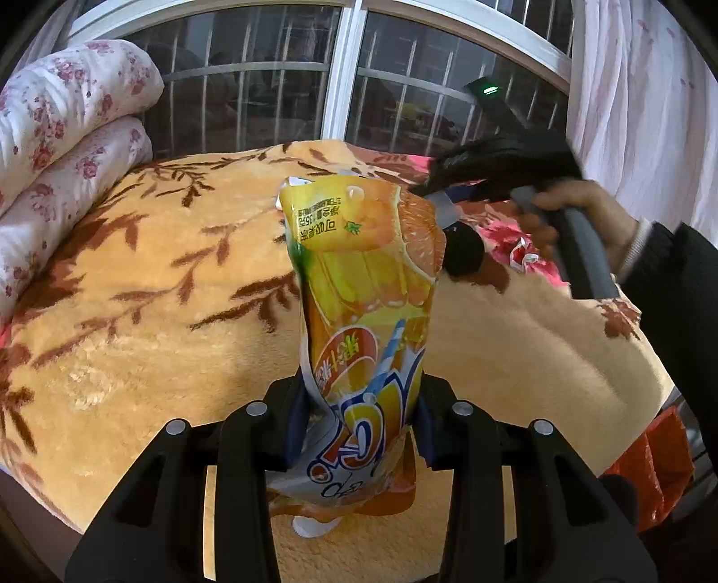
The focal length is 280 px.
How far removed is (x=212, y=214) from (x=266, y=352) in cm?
22.6

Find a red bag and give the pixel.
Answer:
(651, 471)

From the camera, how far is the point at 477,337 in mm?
227

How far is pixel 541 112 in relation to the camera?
63.4cm

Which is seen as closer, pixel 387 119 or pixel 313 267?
pixel 313 267

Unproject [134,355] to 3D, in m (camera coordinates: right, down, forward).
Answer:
(-0.159, 0.044, 0.142)

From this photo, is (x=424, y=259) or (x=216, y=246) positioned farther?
(x=216, y=246)

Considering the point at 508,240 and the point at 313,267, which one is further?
the point at 508,240

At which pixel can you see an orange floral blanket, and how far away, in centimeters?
(135, 314), 17.3 centimeters

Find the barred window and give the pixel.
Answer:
[278, 90]

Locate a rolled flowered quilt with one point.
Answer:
[59, 148]

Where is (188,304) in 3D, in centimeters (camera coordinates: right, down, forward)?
(-14.7, 1.0, 20.2)

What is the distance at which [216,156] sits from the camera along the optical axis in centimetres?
48.2

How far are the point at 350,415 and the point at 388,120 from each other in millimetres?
776

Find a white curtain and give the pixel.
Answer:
(637,90)

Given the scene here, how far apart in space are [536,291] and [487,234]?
12.9cm

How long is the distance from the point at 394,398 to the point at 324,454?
0.030 metres

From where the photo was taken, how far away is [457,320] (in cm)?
25.0

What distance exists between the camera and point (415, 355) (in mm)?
82

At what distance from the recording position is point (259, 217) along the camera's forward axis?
1.025ft

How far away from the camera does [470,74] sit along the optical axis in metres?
0.563

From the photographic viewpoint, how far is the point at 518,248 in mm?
358
